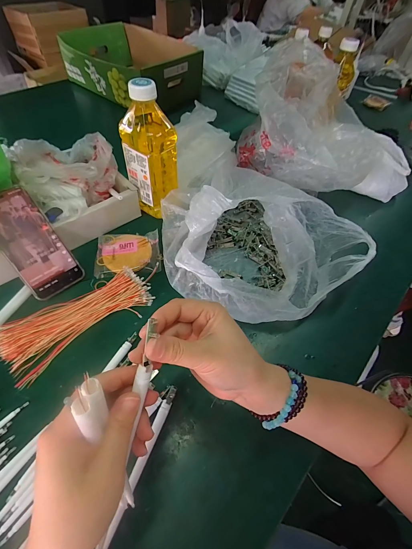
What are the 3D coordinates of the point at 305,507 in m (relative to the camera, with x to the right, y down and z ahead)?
(0.358, 0.843, 0.942)

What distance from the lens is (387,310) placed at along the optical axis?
0.437 m

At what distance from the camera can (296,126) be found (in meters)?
0.501

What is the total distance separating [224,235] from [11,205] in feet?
1.133

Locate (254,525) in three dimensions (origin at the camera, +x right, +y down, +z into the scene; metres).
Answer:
(0.049, 0.257, 0.267)

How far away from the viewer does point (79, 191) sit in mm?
442

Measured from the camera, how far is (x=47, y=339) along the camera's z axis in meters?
0.366

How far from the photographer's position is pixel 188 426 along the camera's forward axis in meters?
0.316

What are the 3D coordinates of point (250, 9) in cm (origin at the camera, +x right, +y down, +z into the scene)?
(34.2, -205.0, 201.8)

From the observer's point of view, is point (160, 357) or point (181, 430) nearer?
point (160, 357)

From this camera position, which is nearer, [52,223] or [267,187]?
[52,223]

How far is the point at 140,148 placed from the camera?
0.459 m

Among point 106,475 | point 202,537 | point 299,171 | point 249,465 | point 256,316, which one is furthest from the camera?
point 299,171

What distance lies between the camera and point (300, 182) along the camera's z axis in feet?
1.721

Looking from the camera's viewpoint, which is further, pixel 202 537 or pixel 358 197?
pixel 358 197

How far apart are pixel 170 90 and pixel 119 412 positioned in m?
0.939

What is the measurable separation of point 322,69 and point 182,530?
767mm

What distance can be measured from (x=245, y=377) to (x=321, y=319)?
10.60 inches

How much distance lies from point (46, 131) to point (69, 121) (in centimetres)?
9.5

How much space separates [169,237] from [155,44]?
0.940m

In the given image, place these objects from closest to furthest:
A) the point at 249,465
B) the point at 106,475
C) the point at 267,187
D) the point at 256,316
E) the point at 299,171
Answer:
the point at 106,475
the point at 249,465
the point at 256,316
the point at 267,187
the point at 299,171

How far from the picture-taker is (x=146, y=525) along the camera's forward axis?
0.867 feet

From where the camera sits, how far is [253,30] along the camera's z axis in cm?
97.4
